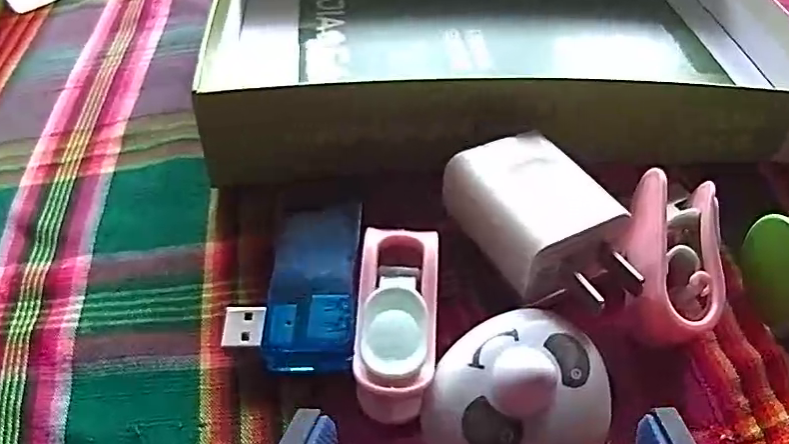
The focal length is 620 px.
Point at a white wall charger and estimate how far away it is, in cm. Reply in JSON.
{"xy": [534, 216], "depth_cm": 14.4}
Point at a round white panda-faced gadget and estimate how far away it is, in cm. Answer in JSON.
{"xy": [522, 416], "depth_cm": 12.4}
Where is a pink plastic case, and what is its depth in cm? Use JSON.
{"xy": [396, 321], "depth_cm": 13.0}
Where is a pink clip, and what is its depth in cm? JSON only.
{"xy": [674, 257], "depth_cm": 15.7}
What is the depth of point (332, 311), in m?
0.136
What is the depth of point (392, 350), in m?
0.126
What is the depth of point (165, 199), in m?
0.173
